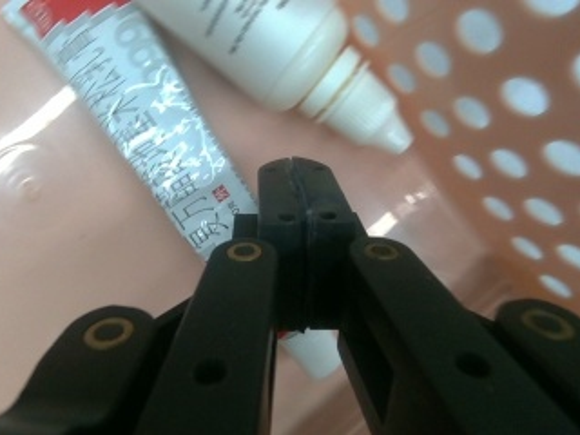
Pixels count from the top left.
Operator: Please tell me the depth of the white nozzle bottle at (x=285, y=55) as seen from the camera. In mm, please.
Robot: 93
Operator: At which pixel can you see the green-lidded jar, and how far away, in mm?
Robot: not in the image
